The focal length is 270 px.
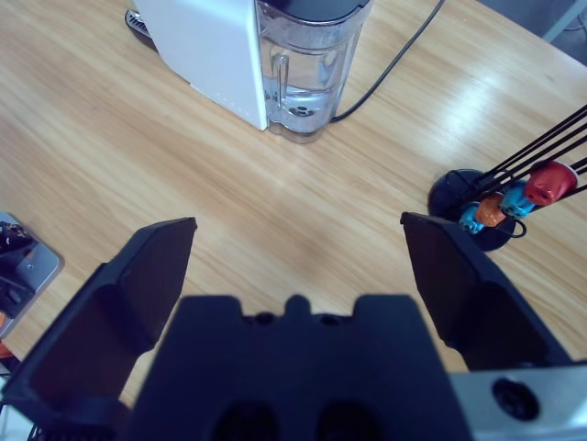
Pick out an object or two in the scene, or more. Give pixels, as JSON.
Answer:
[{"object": "black cable", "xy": [393, 64]}]

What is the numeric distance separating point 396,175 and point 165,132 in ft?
1.015

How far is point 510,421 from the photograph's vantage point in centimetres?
4.1

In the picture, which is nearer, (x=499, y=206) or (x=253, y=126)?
(x=499, y=206)

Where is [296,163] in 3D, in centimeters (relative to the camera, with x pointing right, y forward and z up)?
(-0.5, 35.6, 9.0)

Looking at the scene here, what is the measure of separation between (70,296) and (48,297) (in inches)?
1.03

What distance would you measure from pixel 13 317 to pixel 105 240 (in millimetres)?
120

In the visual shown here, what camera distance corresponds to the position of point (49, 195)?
0.329 m

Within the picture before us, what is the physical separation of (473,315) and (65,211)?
418mm

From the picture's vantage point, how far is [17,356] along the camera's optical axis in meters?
0.282

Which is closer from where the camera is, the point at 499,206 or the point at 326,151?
the point at 499,206

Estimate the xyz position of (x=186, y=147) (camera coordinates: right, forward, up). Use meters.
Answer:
(-0.148, 0.354, 0.111)

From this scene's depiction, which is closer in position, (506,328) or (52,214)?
(506,328)

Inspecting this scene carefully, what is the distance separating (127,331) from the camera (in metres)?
0.080

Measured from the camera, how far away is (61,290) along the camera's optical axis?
0.991ft

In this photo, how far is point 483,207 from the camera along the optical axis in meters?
0.283

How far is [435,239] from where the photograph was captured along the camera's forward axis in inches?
3.78

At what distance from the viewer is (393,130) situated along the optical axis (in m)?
0.376
